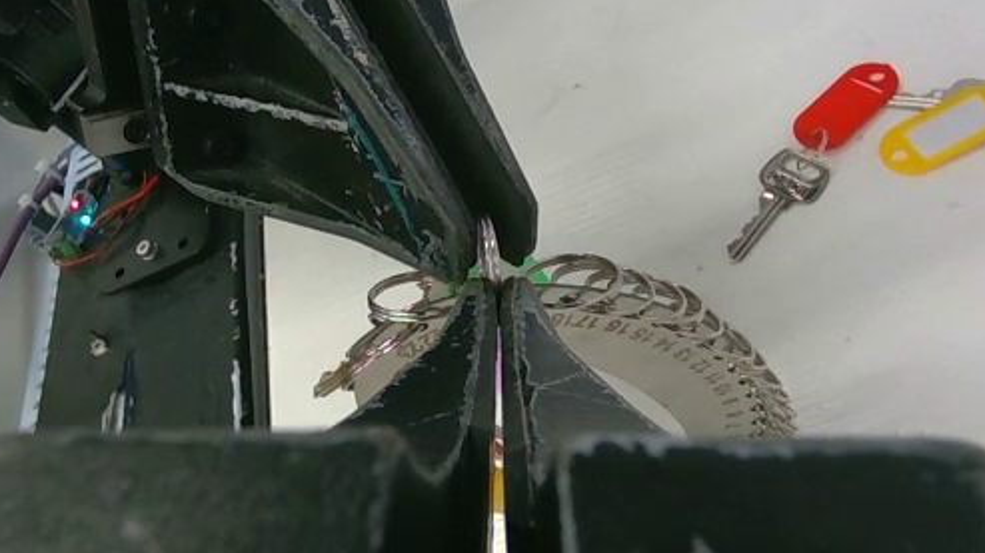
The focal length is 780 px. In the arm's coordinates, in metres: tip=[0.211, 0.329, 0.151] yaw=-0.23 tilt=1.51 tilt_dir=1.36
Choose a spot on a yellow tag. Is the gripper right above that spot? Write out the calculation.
Yellow tag: at (980, 112)
Where the gripper would land: (652, 486)
Error right in the image ≈ 0.136 m
Error up in the image ≈ 0.117 m
Image right, in the arm's axes = (cos(yaw), sin(yaw)) = (cos(-0.23), sin(-0.23)) = (0.974, -0.228)
Image up, in the arm's axes = (-sin(yaw), cos(yaw)) = (0.228, 0.974)
Move = error right × image right + error up × image up = 0.136 × (0.974, -0.228) + 0.117 × (0.228, 0.974) = (0.159, 0.083) m
Goal = tip + move = (0.211, 0.329) + (0.159, 0.083) = (0.370, 0.412) m
Distance to move = √(0.159² + 0.083²) = 0.179 m
Lined up (within 0.02 m)? 0.179 ≥ 0.02, so no
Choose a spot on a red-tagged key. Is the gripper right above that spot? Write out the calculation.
Red-tagged key: at (864, 90)
Where the gripper would land: (652, 486)
Error right in the image ≈ 0.102 m
Error up in the image ≈ 0.140 m
Image right, in the arm's axes = (cos(yaw), sin(yaw)) = (cos(-0.23), sin(-0.23)) = (0.974, -0.228)
Image up, in the arm's axes = (-sin(yaw), cos(yaw)) = (0.228, 0.974)
Move = error right × image right + error up × image up = 0.102 × (0.974, -0.228) + 0.140 × (0.228, 0.974) = (0.131, 0.113) m
Goal = tip + move = (0.211, 0.329) + (0.131, 0.113) = (0.342, 0.442) m
Distance to move = √(0.131² + 0.113²) = 0.173 m
Lined up (within 0.02 m)? 0.173 ≥ 0.02, so no
